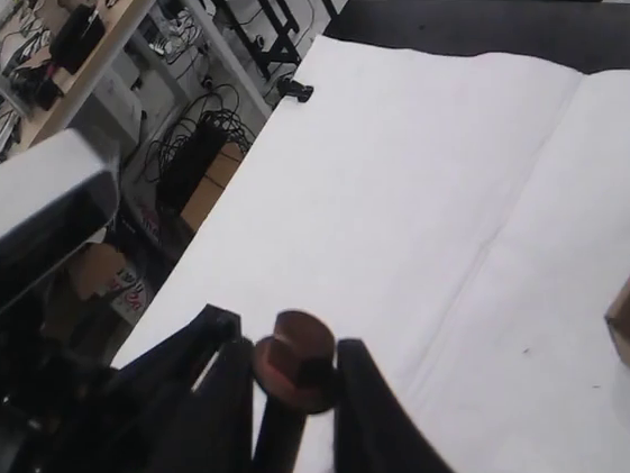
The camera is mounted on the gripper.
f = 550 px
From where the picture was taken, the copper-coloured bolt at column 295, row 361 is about 10.7 centimetres away.
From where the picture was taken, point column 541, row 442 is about 35.4 centimetres away.
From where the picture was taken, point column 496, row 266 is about 43.2 centimetres away.
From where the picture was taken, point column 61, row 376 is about 17.6 centimetres away.
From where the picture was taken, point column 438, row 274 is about 45.9 centimetres away.
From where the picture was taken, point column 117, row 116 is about 219.8 centimetres away.
